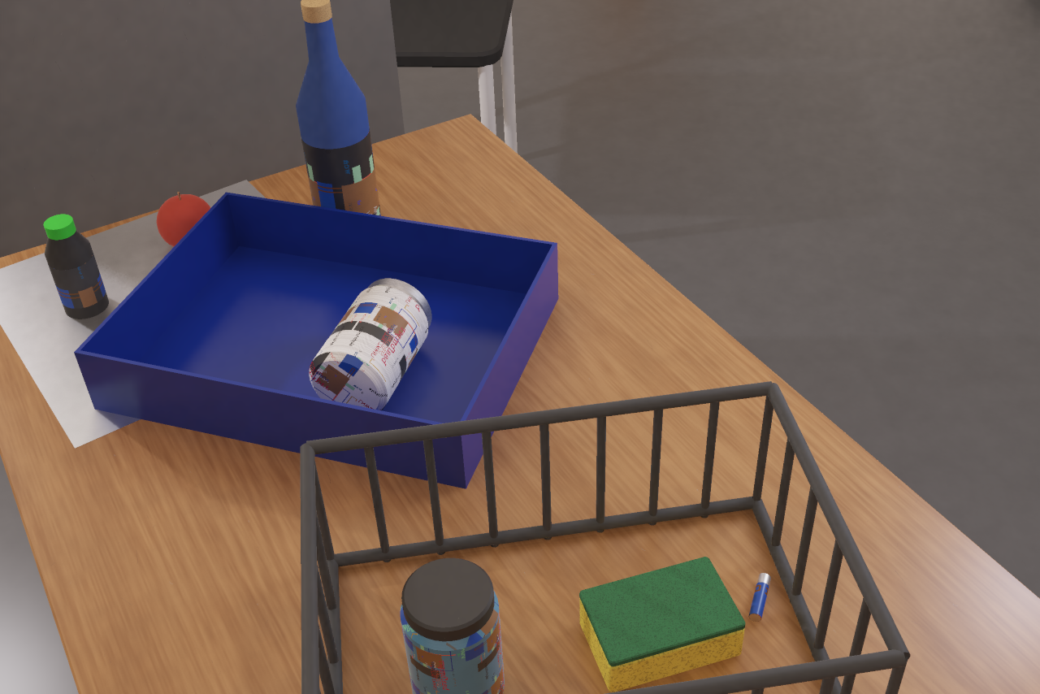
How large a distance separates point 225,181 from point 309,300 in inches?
23.03

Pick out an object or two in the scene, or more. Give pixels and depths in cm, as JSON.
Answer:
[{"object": "jar", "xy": [372, 345], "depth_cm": 111.1}, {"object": "battery", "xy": [760, 597], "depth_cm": 95.1}]

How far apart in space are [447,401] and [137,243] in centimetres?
49.3

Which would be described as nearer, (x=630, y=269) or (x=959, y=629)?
(x=959, y=629)

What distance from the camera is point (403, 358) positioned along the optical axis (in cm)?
113.9

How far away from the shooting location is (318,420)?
1.076 meters

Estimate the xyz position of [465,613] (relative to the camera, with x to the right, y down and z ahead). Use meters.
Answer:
(-0.038, 0.187, 0.815)

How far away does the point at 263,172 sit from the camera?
1.825 meters

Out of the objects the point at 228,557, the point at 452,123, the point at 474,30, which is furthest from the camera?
the point at 474,30

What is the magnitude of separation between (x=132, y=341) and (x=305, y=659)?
566 mm

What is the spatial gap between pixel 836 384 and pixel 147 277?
1.294 meters

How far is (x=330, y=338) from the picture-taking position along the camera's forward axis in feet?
3.703

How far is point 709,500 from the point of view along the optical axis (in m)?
1.022

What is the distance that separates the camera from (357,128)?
126.2cm

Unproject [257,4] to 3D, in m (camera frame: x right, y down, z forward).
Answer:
(-0.377, -0.493, 1.671)

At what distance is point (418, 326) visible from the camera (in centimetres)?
116.8

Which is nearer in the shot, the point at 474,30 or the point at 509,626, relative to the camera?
the point at 509,626

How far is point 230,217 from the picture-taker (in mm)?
1355
